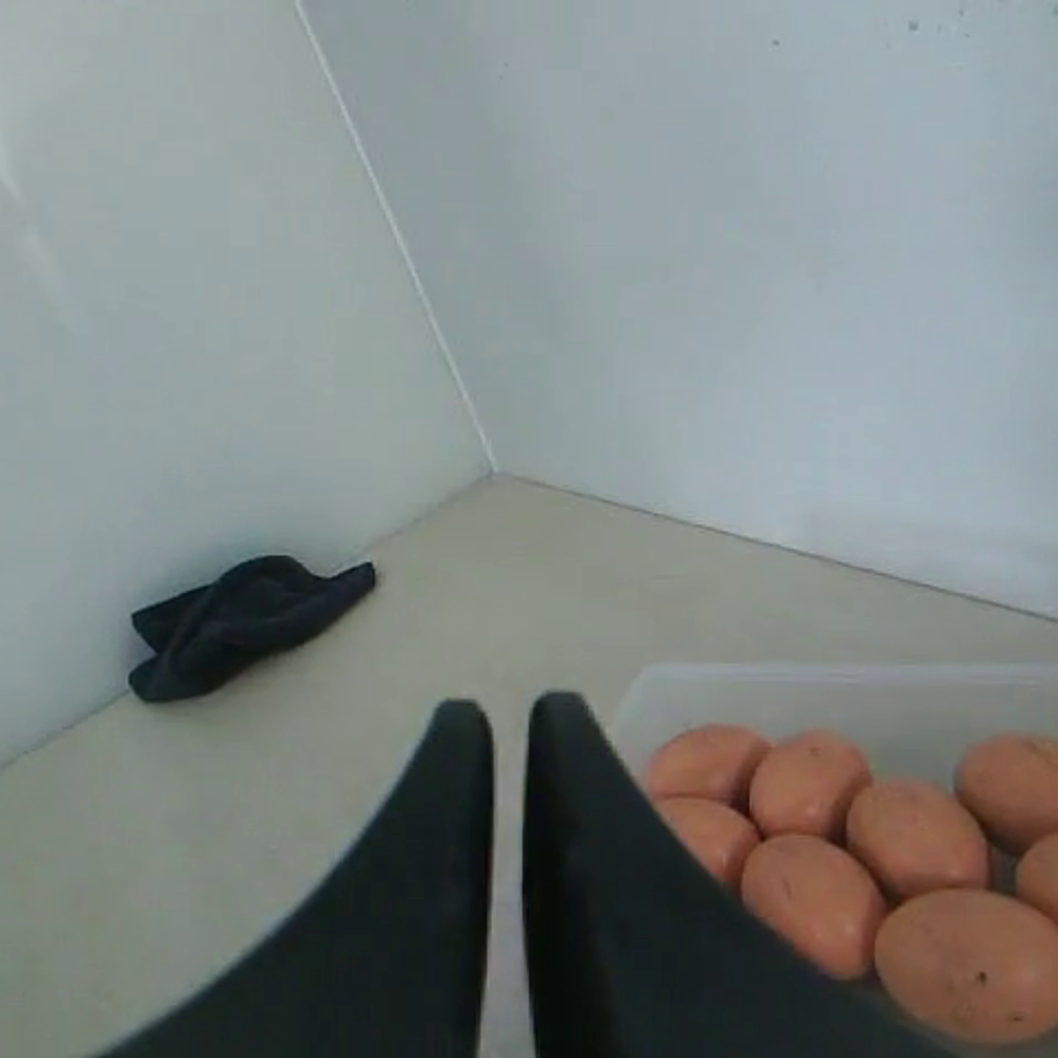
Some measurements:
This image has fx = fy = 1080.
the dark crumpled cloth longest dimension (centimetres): 21
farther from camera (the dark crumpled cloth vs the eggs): dark crumpled cloth
